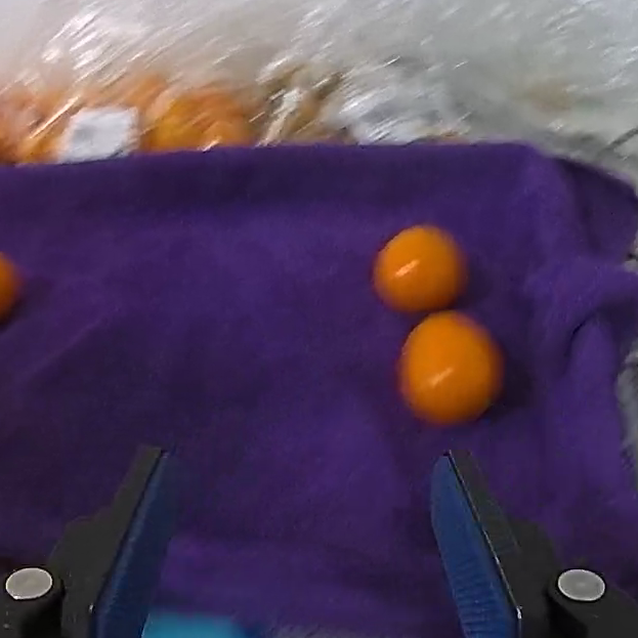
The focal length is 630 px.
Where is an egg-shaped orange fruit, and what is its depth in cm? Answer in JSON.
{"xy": [448, 356], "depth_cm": 19.9}
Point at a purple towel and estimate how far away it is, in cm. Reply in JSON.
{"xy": [198, 310], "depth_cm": 26.7}
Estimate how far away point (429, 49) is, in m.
0.329
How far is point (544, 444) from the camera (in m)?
0.196
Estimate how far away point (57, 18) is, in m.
0.363
